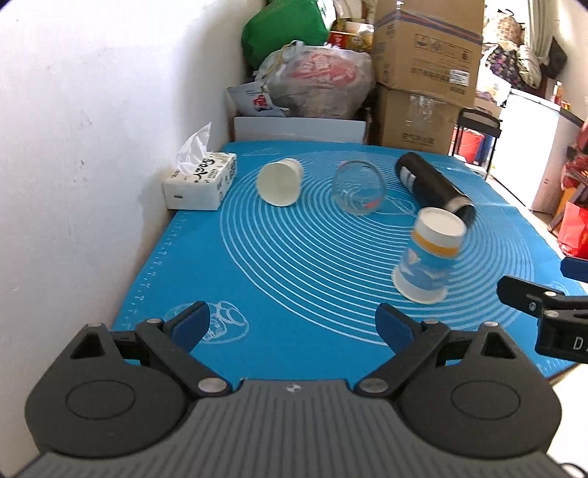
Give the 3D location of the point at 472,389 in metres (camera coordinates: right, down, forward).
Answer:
(0.043, 0.037, 0.050)

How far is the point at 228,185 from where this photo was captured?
45.2 centimetres

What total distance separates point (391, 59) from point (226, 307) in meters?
0.696

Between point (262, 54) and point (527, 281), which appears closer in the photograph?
point (527, 281)

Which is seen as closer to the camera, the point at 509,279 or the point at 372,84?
the point at 509,279

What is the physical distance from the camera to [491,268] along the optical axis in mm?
316

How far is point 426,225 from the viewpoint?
0.240 m

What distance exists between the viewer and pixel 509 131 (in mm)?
1681

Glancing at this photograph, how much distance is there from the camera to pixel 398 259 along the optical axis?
332mm

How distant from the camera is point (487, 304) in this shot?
0.264m

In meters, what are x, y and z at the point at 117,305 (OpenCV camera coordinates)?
(-0.214, 0.077, 0.272)

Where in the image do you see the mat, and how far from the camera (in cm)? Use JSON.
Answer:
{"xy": [205, 257], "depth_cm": 32.3}

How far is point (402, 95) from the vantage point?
679 mm

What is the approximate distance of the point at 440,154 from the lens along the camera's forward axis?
0.762 metres

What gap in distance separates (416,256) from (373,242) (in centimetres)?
10.2

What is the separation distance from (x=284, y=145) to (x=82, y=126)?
0.543 m

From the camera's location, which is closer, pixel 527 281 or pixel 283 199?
pixel 527 281

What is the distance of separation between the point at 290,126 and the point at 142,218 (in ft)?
1.624
